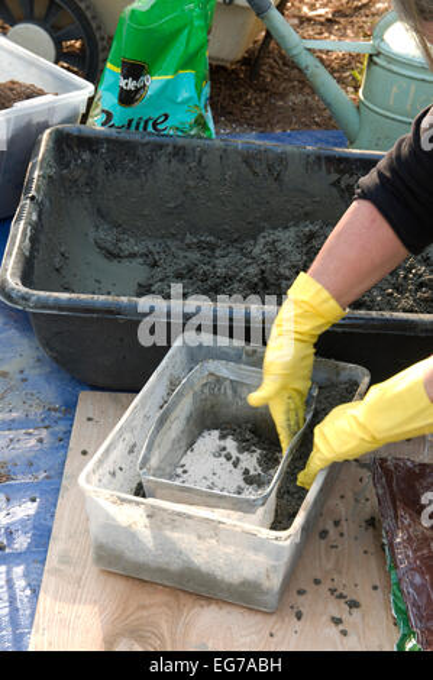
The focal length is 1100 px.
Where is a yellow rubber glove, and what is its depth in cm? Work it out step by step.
Position in the image: (294, 355)
Edge pixels: (283, 453), (312, 278)
Span in pixels = sqrt((312 - 283)**2 + (453 - 278)**2) = 177 px
True span ~ 25.3 cm
Depth = focal length * true span / span in pixels = 1100 * 25.3 / 177 = 157.2 cm
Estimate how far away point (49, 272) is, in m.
1.831
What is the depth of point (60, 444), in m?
1.700
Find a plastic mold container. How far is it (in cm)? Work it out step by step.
Position in the image: (188, 527)
Edge pixels: (180, 342), (200, 593)
Span in pixels = sqrt((200 - 180)**2 + (593 - 342)**2) = 252 px
True span ~ 33.1 cm
Depth = focal length * true span / span in pixels = 1100 * 33.1 / 252 = 144.5 cm
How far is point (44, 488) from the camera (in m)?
1.631
